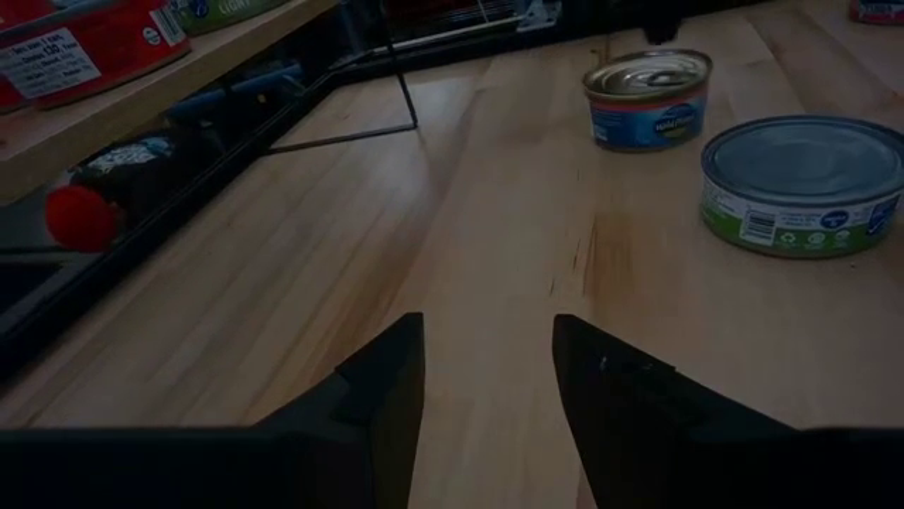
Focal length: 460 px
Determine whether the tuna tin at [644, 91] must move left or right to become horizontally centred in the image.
left

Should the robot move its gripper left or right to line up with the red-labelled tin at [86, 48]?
left

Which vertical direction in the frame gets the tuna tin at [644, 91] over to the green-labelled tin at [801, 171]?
down

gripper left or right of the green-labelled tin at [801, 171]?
left

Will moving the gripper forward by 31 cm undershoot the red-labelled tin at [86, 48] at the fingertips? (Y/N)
N

